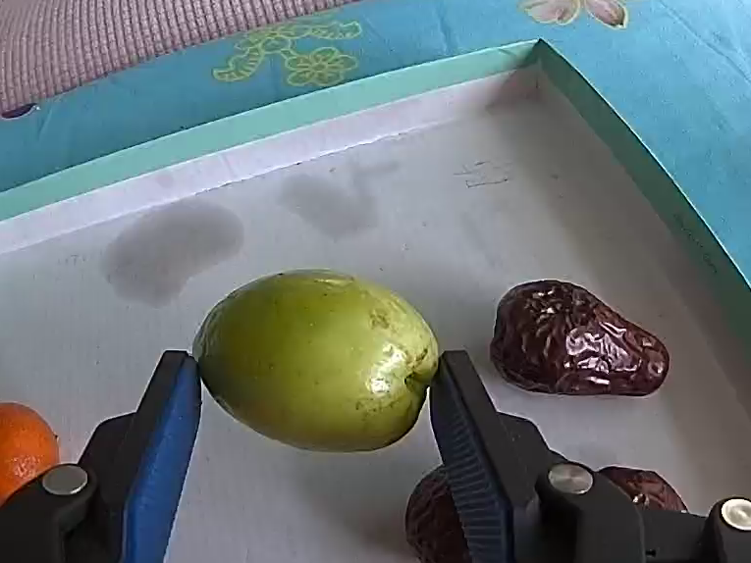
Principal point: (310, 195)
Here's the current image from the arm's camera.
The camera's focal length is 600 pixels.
- What is the camera-relative position of the wrinkled date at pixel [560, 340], in centimetres, with the axes x right, y down, z forward?
= (6.7, 3.5, 14.9)
